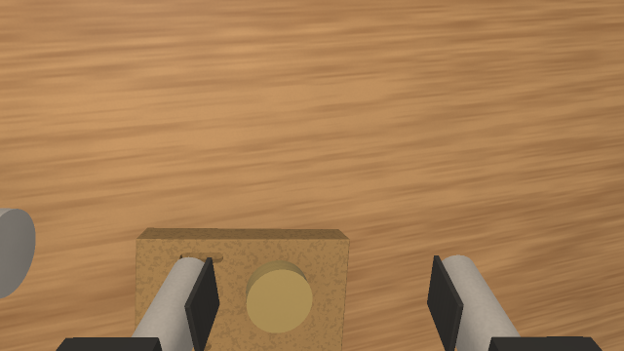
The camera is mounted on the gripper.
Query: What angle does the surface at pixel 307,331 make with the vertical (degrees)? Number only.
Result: 90
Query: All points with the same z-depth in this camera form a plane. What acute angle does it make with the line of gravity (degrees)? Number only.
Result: 77
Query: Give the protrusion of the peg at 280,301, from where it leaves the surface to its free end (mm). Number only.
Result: 11
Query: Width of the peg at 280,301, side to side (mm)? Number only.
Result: 27
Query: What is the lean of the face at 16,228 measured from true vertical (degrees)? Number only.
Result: 0
